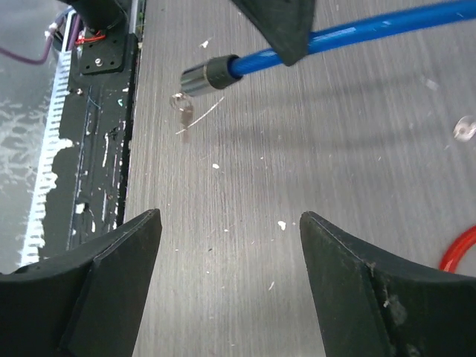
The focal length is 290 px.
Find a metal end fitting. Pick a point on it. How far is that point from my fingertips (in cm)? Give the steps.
Where the fingertips would meet: at (229, 216), depth ≈ 14.9 cm
Metal end fitting: at (209, 77), depth ≈ 22.2 cm
Ahead = object depth − fingertip depth = 22.2 − 14.9 = 7.3 cm
Right of the fingertips ≈ -1.7 cm
Down from the fingertips ≈ -9.7 cm
Straight-line distance = √(ahead² + right² + down²) = √(7.3² + (-1.7)² + (-9.7)²) = 12.3 cm
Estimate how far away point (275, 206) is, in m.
0.330
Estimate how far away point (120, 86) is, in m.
0.422
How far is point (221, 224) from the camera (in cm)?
33.5
